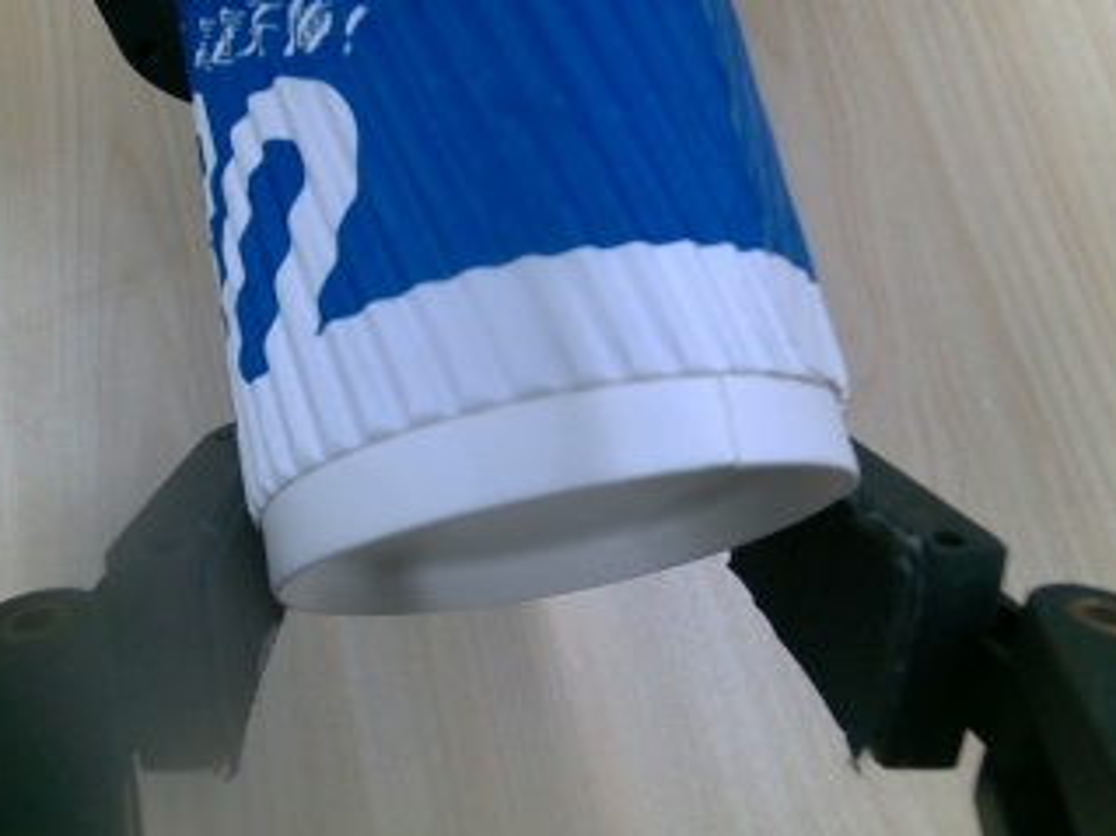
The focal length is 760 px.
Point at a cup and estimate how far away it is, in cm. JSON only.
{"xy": [537, 362], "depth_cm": 5.6}
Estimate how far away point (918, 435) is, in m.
0.190
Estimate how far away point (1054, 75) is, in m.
0.212
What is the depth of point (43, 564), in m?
0.185
